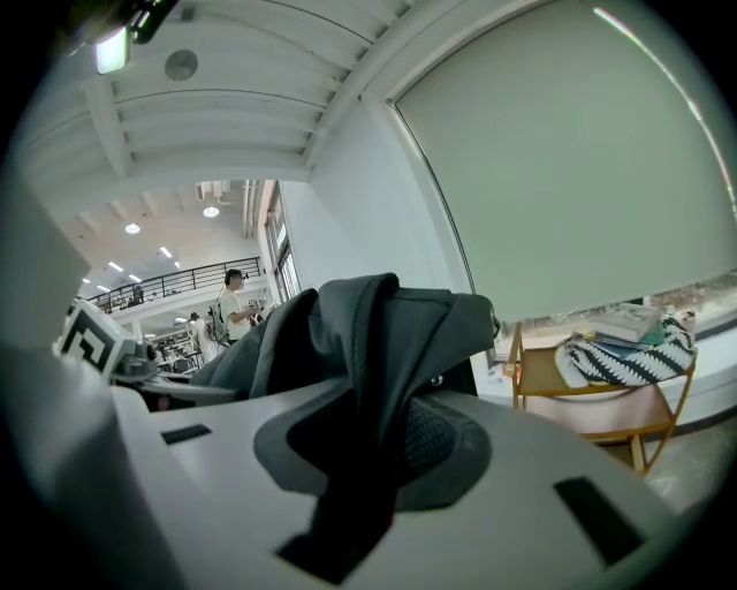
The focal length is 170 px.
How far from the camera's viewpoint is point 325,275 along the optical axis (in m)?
1.928

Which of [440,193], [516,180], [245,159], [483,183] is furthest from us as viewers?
[245,159]

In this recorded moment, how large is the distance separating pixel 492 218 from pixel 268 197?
18.235ft

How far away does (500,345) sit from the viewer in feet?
3.443

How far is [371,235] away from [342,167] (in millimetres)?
723

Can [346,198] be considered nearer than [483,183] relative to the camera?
No

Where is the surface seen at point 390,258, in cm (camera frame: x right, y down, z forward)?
(12.0, -24.8, 116.2)

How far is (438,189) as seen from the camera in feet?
3.184

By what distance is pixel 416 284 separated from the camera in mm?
1050

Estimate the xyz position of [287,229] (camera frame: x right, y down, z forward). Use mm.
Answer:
(-1447, -1099, 2648)

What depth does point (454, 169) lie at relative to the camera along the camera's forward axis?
2.835ft

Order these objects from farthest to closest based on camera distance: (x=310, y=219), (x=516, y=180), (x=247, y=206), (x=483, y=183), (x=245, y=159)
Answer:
1. (x=247, y=206)
2. (x=310, y=219)
3. (x=245, y=159)
4. (x=483, y=183)
5. (x=516, y=180)

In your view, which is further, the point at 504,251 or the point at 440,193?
the point at 440,193

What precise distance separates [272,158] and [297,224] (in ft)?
3.210

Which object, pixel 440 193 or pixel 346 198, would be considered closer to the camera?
pixel 440 193

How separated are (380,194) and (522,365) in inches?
49.49

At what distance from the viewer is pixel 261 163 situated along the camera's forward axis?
51.36 inches

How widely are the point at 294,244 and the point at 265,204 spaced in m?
3.395

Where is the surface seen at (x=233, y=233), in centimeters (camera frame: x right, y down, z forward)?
(-508.5, -224.5, 510.9)

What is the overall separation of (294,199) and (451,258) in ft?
7.716

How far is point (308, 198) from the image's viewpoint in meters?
1.885

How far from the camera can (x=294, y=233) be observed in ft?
7.941

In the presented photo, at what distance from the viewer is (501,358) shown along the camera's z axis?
100.2 cm
